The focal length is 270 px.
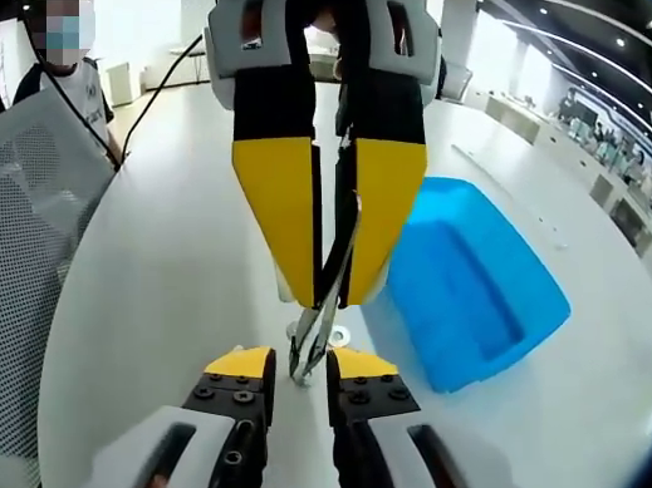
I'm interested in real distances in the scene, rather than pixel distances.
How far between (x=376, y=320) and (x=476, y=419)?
10.5 centimetres

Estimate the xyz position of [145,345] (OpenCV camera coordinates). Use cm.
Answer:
(-11.3, 6.7, 13.1)

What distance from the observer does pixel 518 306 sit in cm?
17.9

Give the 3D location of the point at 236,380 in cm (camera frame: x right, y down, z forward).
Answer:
(-2.8, 4.5, 7.5)

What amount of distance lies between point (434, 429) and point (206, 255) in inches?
7.49

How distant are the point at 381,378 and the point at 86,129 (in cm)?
37.9

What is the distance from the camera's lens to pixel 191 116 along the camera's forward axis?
419mm

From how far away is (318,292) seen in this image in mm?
75

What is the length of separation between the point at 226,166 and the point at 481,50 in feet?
16.202

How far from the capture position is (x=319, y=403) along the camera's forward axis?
0.429 feet

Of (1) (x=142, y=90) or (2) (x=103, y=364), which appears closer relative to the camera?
(2) (x=103, y=364)

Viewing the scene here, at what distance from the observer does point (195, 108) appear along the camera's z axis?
453 mm

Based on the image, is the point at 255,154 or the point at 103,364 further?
the point at 103,364

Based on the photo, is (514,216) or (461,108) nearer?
(514,216)

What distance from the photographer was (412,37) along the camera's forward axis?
63mm

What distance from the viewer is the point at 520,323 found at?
174 millimetres

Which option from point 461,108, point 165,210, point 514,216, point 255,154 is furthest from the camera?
point 461,108

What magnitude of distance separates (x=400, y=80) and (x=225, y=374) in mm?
108

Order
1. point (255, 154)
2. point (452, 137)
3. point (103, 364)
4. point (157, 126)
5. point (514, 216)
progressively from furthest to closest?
point (452, 137), point (157, 126), point (514, 216), point (103, 364), point (255, 154)

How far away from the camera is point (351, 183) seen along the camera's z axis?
0.222 ft

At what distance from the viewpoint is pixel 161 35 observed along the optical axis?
8.328 ft

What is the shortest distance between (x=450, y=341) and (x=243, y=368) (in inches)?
4.23

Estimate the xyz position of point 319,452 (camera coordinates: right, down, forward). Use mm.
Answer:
(-1, 111, 109)
